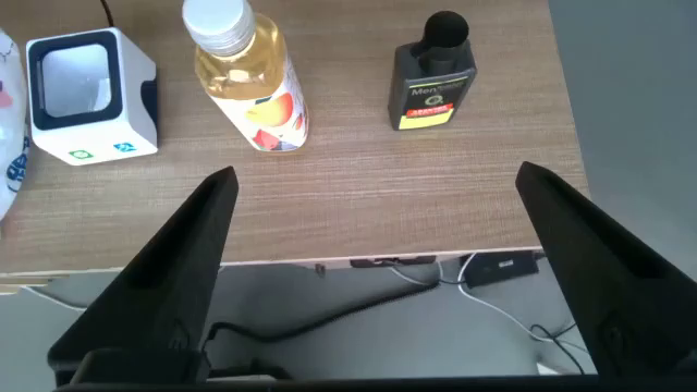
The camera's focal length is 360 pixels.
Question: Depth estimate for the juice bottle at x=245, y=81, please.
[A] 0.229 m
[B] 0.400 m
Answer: A

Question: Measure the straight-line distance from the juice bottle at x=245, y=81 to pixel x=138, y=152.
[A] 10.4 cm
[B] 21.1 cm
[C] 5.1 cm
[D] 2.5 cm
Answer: B

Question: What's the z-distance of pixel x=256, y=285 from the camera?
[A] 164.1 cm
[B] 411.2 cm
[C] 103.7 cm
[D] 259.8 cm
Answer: C

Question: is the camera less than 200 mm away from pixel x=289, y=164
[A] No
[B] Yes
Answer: A

